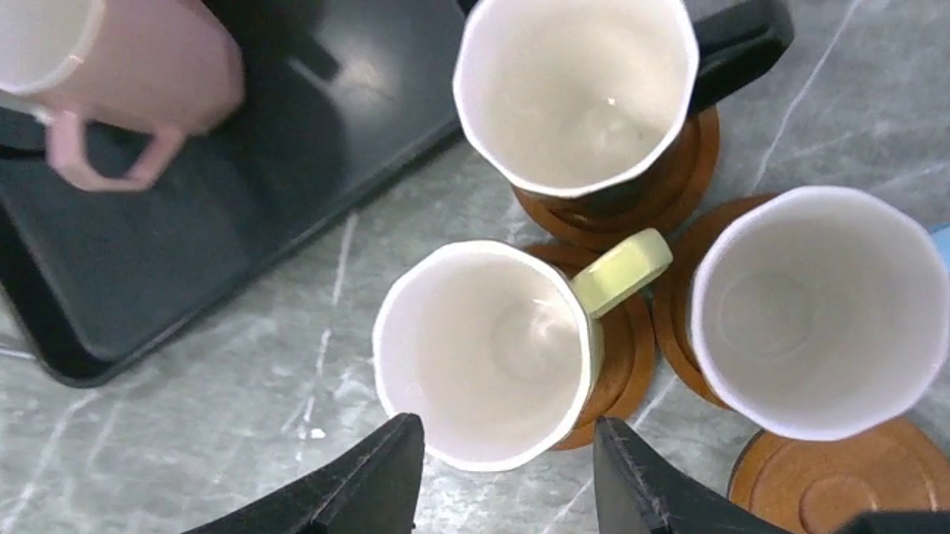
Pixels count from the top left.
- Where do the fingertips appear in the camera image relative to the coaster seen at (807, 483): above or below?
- above
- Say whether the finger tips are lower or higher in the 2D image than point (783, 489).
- higher
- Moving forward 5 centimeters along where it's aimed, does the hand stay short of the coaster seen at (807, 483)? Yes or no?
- yes
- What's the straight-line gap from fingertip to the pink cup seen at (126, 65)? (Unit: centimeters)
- 26.3 centimeters
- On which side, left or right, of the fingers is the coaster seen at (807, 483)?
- right
